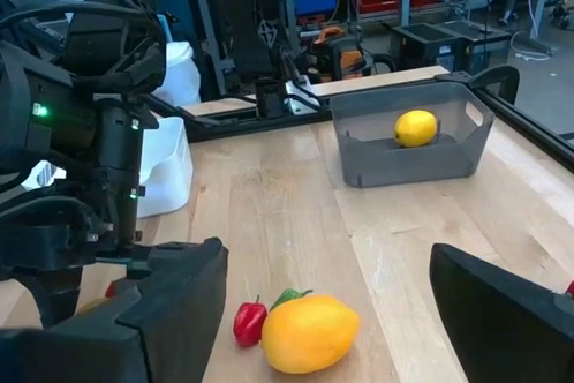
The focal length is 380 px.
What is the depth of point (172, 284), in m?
0.074
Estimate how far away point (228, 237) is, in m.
0.452
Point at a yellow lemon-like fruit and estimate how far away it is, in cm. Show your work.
Pixel: (416, 126)
Endpoints: (395, 128), (437, 128)
Span in pixels = 437 - 395 = 42 px
Actual span ≈ 5.8 cm
Depth = focal length · actual span / span in pixels = 380 · 5.8 / 42 = 52.5 cm
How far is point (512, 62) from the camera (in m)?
3.038
